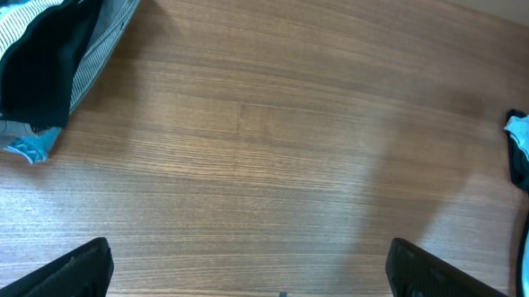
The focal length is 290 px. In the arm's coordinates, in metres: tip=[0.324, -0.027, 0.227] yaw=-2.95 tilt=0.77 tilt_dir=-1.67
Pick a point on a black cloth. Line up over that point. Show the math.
Black cloth: at (39, 64)
Spot straight below the gripper: (189, 237)
Gap right in the image ≈ -0.124 m
Gap up in the image ≈ 0.120 m
Image right, in the arm's axes = (cos(yaw), sin(yaw)) = (cos(-2.95), sin(-2.95)) = (-0.982, -0.190)
Image up, in the arm's axes = (-sin(yaw), cos(yaw)) = (0.190, -0.982)
Move = gap right * image right + gap up * image up = -0.124 * (-0.982, -0.190) + 0.120 * (0.190, -0.982) = (0.145, -0.094) m
New position = tip + move = (0.324, -0.027) + (0.145, -0.094) = (0.469, -0.121) m
Length of the move = sqrt(0.145^2 + (-0.094)^2) = 0.173 m
Lined up before moving (within 0.02 m)? 0.173 >= 0.02, so no
